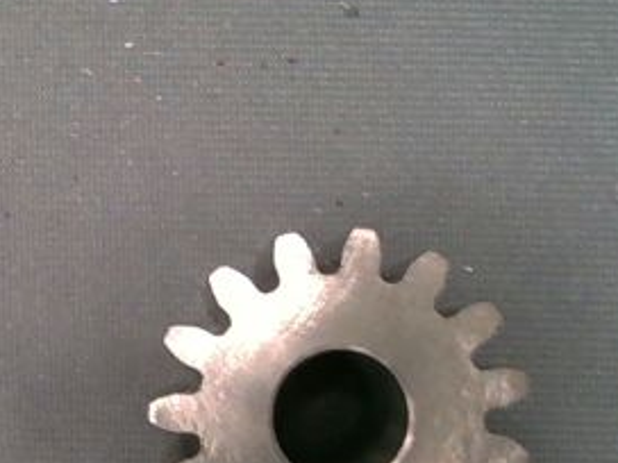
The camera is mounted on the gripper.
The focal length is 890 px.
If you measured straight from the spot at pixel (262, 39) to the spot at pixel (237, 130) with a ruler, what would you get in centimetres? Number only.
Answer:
1.3
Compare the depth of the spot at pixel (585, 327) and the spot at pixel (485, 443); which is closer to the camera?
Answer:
spot at pixel (485, 443)
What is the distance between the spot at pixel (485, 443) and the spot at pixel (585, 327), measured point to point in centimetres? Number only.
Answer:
3.5
